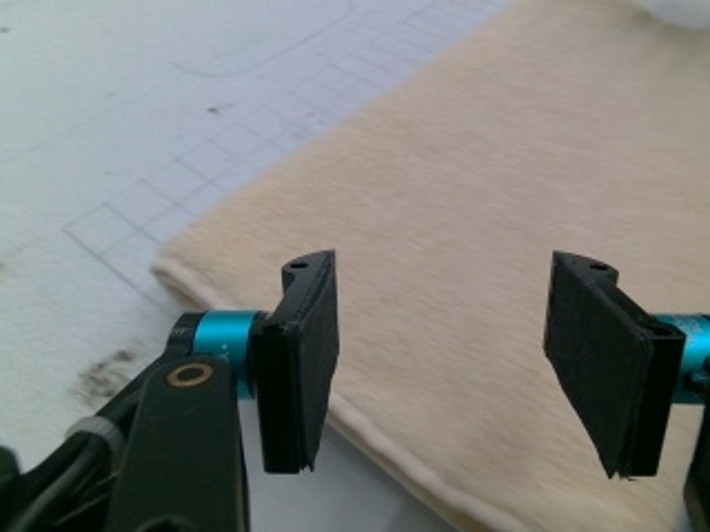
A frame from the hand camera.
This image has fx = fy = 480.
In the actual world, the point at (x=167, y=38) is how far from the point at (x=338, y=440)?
~279 mm.
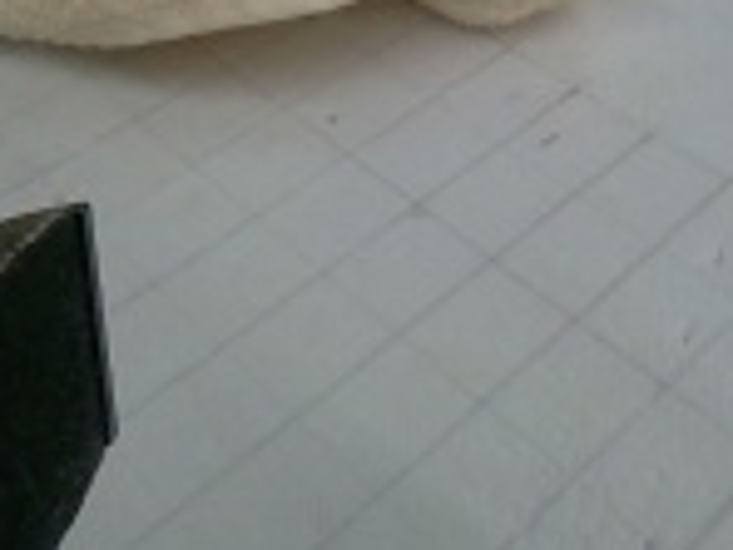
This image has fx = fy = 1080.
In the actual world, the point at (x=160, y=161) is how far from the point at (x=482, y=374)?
~80 mm.
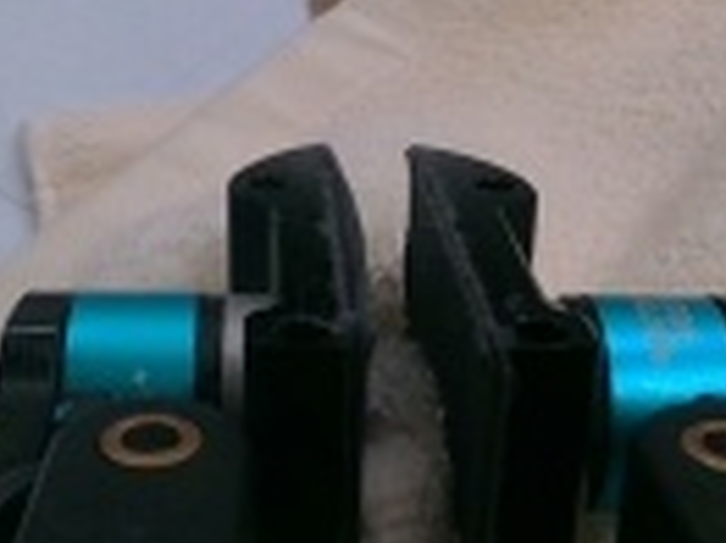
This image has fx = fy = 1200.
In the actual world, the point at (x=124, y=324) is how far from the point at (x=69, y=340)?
~4 mm.
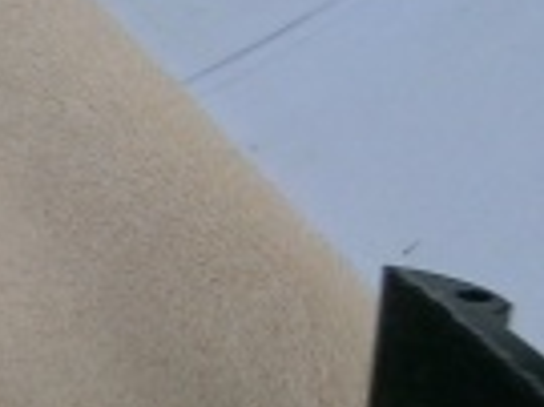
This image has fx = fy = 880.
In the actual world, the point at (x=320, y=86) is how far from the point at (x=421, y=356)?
~117 mm.
